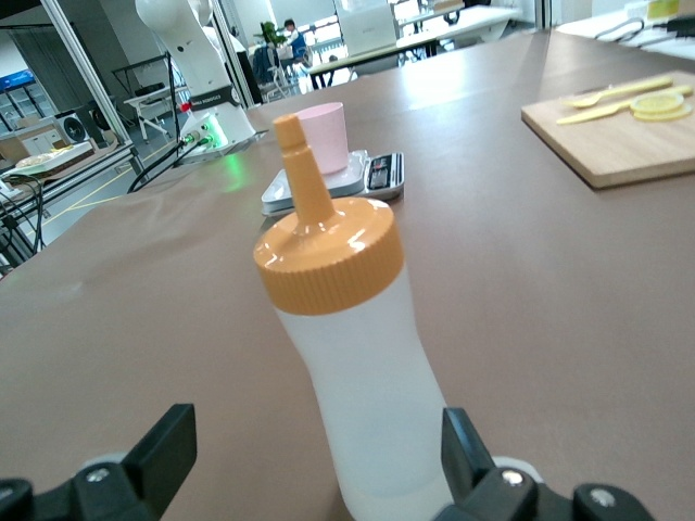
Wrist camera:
Checking: how far is pixel (554, 357) from my camera right now? Use millimeters.
=> Depth: 272 millimeters.
I need to know: is pixel (513, 490) nearer the camera than pixel (389, 217) is?
=> yes
farther from camera: pixel (460, 330) than pixel (206, 86)?
=> no
i need the depth for pixel (113, 117)
Use millimeters.
=> Roughly 1944 millimeters.
